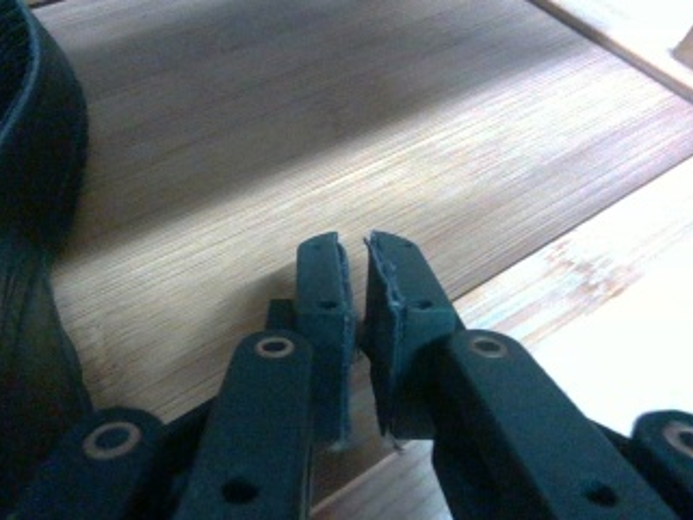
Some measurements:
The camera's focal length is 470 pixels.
Operator: Farther one, the bare bottom shelf board at pixel (371,139) or the surface at (232,326)? Reply in plain English.
Robot: Farther: the bare bottom shelf board at pixel (371,139)
Operator: I want the one farther from the camera, the surface at (449,141) or the surface at (141,291). Reply in plain English.
Robot: The surface at (449,141) is more distant.
Operator: How much distance separates the camera from the surface at (53,330)? Reply in plain English.
Robot: I'd say 9.9 cm.
